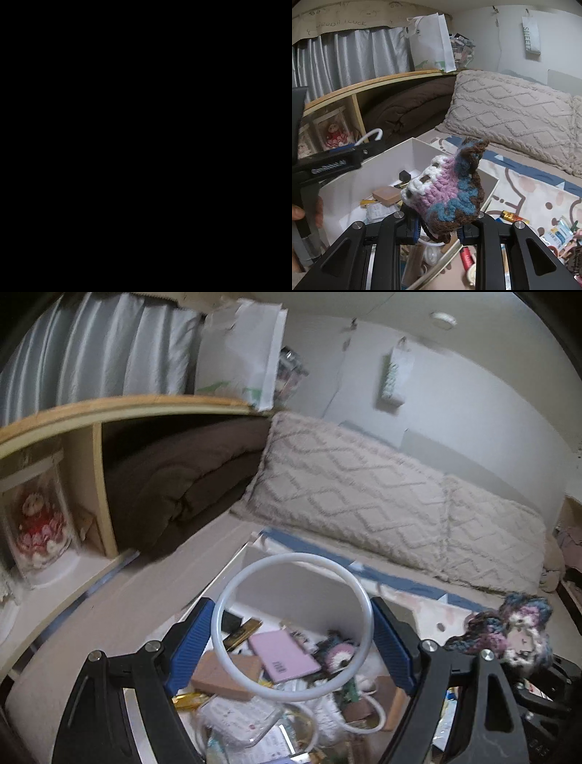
| the brown blanket near (x=174, y=488) minus the pink case near (x=281, y=659) depth | 8.7 cm |
| range offset the surface at (x=368, y=516) behind the white box near (x=302, y=582) | 29.7 cm |
| camera-nearest of the surface at (x=269, y=682) and the surface at (x=183, y=628) | the surface at (x=183, y=628) |
